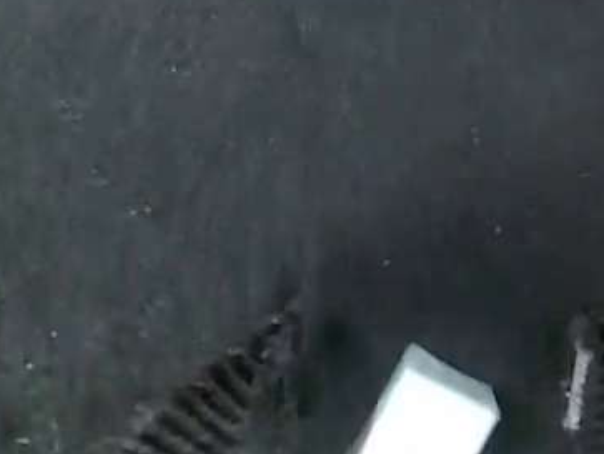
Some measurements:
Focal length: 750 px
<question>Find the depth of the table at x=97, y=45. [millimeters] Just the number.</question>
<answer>130</answer>
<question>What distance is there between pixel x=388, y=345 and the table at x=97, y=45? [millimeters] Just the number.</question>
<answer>70</answer>
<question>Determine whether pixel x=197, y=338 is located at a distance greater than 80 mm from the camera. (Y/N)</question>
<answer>Y</answer>
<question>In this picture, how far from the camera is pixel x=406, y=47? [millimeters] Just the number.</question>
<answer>119</answer>
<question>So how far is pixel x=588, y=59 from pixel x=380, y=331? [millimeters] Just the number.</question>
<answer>55</answer>
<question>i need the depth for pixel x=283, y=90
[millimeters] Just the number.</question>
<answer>124</answer>
